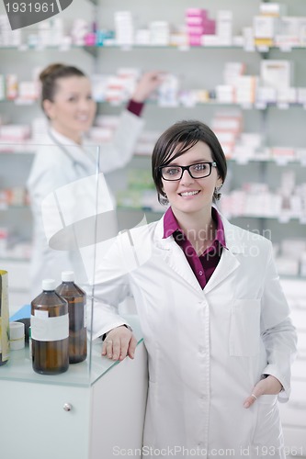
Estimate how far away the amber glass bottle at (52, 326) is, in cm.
142.9
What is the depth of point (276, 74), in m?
4.246
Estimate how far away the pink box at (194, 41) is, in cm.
430.5
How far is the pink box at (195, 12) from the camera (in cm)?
424.6
